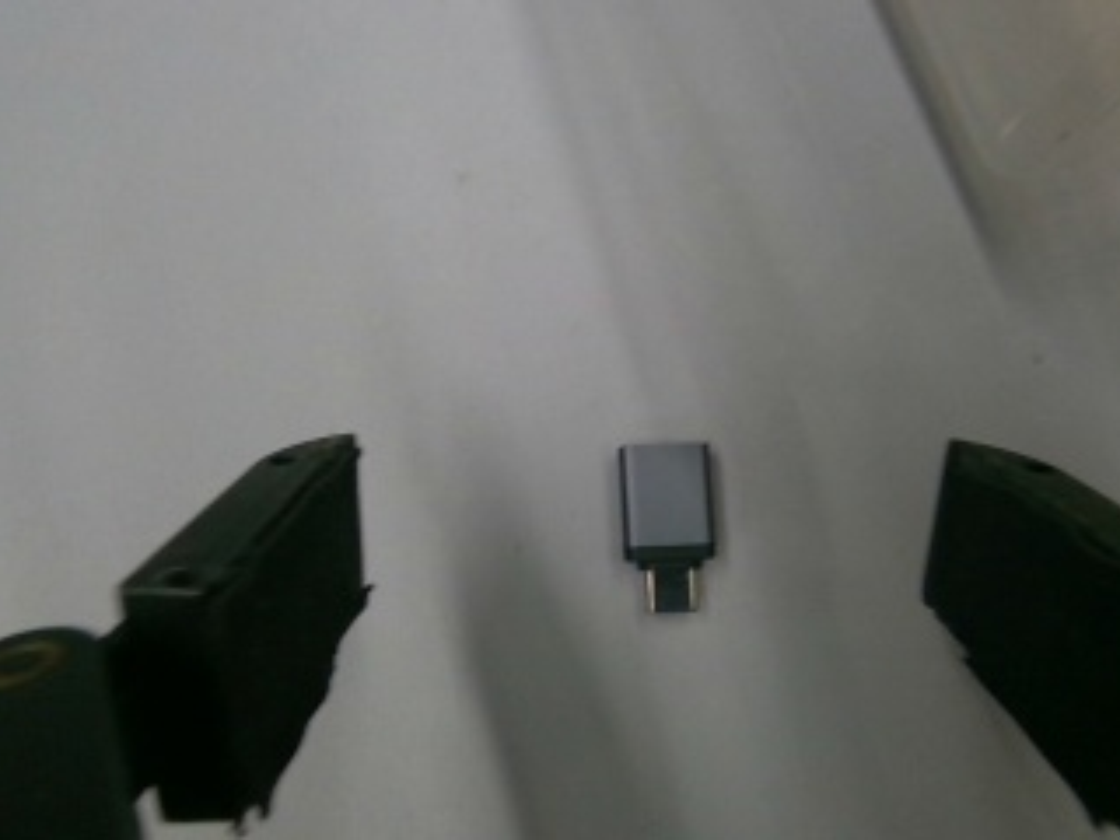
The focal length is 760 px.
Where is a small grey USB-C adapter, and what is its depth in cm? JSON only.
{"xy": [666, 477], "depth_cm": 12.1}
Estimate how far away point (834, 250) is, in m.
0.13
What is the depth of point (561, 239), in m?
0.13
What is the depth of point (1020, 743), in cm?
11.7
